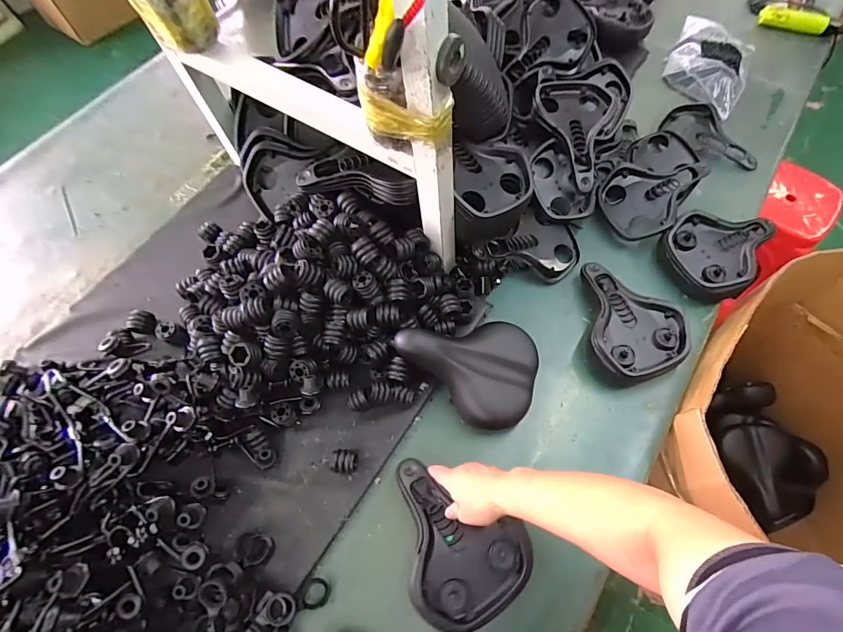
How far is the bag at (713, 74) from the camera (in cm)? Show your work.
Opposite edges: (671, 48), (744, 87)
Real span ≈ 21.8 cm
Span in pixels = sqrt((744 - 671)^2 + (87 - 48)^2) = 83 px
Focal length ≈ 410 px
Distance = focal length * real span / span in pixels = 410 * 21.8 / 83 = 107.7 cm
